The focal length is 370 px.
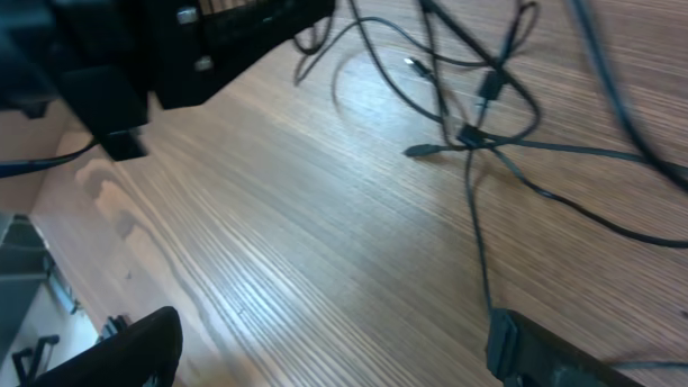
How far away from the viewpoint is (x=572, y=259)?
26.5cm

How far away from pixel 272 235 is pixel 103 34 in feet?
1.038

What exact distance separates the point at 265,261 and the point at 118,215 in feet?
1.028

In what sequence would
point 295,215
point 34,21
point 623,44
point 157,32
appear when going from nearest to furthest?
point 34,21, point 157,32, point 623,44, point 295,215

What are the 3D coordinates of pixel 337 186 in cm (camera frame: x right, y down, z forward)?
(-0.6, -0.7, 37.3)

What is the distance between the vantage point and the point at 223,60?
150 mm

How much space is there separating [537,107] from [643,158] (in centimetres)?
7.9

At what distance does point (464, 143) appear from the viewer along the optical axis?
12.45 inches

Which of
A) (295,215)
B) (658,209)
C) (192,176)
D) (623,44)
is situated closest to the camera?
(658,209)

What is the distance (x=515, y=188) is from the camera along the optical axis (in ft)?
0.955

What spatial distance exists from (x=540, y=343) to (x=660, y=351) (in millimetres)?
238

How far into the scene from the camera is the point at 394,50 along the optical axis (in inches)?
14.39

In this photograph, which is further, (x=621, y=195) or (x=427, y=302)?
(x=427, y=302)

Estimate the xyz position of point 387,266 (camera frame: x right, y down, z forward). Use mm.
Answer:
(39, 66, 334)

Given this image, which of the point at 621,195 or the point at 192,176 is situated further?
the point at 192,176

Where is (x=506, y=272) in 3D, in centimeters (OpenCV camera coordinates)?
(12.7, 6.2, 28.5)

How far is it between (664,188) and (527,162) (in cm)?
8.6

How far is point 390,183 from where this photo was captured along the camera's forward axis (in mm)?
345

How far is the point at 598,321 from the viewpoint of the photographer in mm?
252

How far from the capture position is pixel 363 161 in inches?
14.29

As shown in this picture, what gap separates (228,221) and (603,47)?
40.2cm

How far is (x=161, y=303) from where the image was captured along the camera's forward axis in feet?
1.581

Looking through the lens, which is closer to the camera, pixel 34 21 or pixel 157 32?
pixel 34 21
